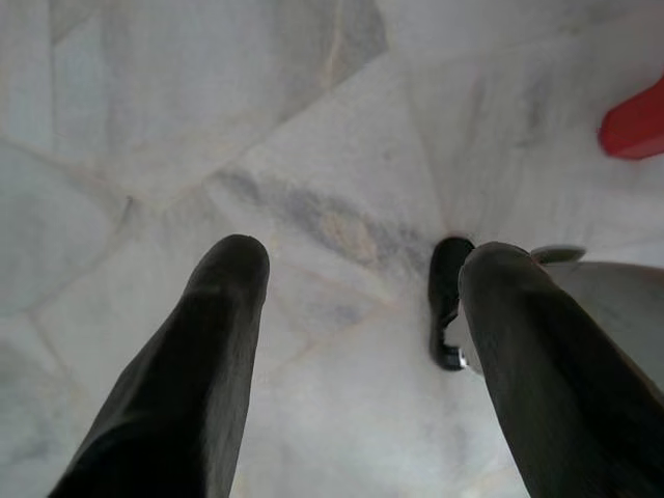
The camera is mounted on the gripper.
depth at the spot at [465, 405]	0.64 m
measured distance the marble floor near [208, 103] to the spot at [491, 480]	0.73 m
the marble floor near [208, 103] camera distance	0.66 m
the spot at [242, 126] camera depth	0.66 m
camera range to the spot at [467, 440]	0.64 m
